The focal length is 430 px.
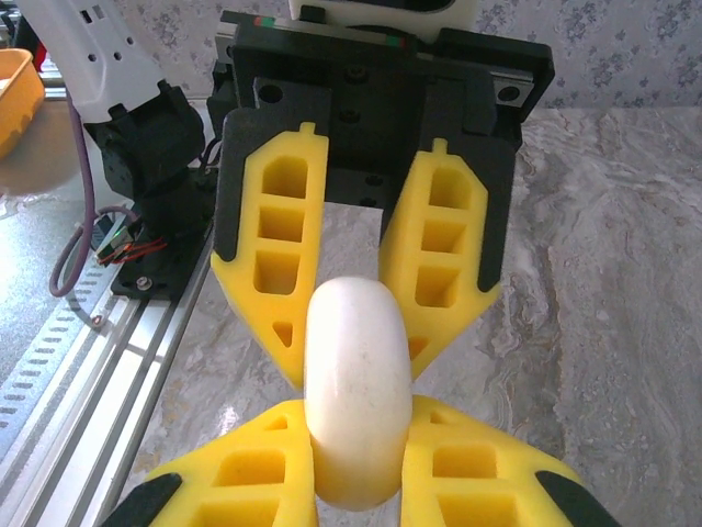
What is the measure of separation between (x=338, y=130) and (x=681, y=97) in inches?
28.62

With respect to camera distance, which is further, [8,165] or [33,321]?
[8,165]

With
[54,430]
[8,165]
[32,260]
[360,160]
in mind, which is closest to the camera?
[360,160]

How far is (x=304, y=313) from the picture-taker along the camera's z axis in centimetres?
10.2

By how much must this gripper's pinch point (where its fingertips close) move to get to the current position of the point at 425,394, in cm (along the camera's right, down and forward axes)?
(5.4, 6.5, 23.4)

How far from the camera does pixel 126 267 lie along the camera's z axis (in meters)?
0.423

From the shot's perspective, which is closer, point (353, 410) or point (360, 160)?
point (353, 410)

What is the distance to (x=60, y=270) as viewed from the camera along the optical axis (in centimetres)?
43.7

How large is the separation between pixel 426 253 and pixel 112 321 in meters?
0.375

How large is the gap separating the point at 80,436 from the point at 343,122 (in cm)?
32.6

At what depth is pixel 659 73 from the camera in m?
0.607

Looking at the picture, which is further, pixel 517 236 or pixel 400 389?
pixel 517 236

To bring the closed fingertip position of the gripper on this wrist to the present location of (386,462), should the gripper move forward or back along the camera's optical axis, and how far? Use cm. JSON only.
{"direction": "back", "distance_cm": 2.0}

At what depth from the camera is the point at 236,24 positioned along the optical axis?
113 mm

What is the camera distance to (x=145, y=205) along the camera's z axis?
41.6 cm

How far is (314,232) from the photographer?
0.343 feet

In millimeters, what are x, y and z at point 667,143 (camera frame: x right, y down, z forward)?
(395, -152, 532)

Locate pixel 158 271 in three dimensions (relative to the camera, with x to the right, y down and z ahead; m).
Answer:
(-0.191, 0.008, 0.419)

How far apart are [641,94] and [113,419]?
77.9 centimetres

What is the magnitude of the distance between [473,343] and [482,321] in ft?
0.081

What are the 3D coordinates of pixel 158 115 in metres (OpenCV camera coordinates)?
(-0.165, -0.126, 0.362)

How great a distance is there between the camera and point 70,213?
1.642ft

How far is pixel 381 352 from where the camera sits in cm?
7.8

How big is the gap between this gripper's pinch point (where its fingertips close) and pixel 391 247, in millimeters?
47

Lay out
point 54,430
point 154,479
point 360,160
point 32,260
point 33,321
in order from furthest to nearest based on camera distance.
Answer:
point 32,260 > point 33,321 > point 54,430 > point 360,160 > point 154,479

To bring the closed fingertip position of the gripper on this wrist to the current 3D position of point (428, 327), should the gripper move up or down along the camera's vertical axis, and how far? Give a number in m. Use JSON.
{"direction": "up", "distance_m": 0.020}
